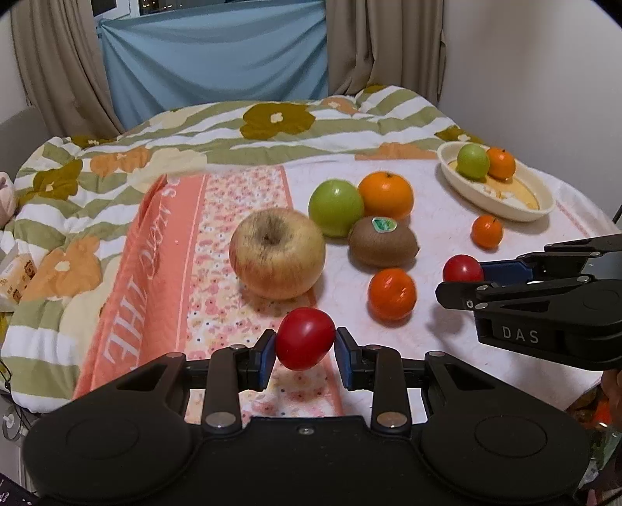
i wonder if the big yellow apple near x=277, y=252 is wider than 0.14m No.
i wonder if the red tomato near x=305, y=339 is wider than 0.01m Yes.
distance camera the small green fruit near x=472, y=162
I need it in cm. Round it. Around 35cm.
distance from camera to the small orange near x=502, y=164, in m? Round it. Around 0.35m.
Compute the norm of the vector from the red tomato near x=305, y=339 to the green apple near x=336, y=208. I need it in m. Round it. Around 0.15m.
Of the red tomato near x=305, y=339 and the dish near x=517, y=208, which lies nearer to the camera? The red tomato.
